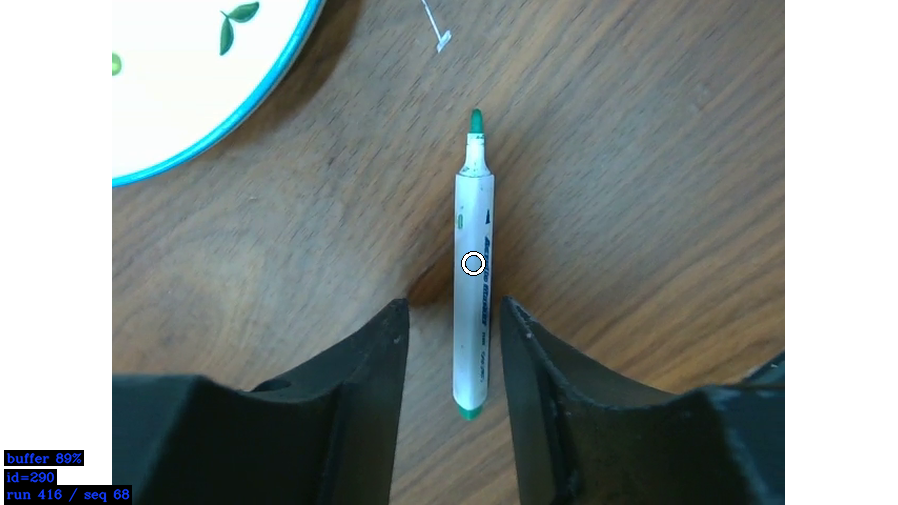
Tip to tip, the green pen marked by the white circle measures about eleven centimetres.
